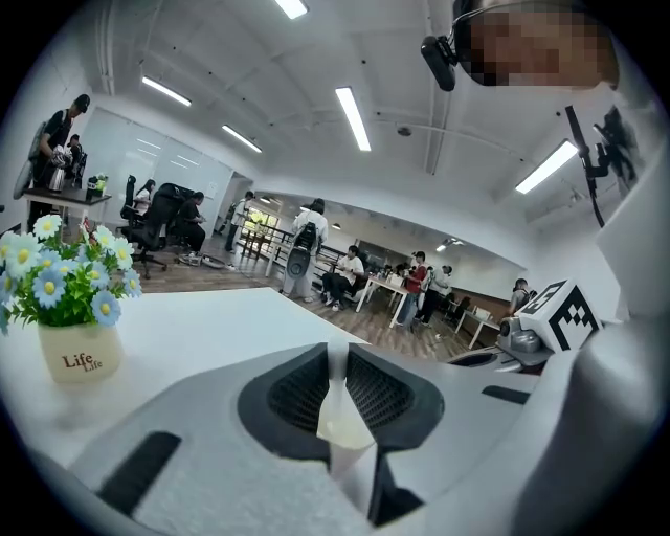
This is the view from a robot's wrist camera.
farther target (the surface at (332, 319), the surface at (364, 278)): the surface at (364, 278)
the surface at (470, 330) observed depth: 11.6 feet
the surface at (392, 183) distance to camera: 10.4 feet
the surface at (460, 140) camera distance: 5.9 feet
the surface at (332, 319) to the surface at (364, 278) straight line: 3.6 feet
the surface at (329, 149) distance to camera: 12.0 feet
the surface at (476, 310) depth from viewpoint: 10.8 feet
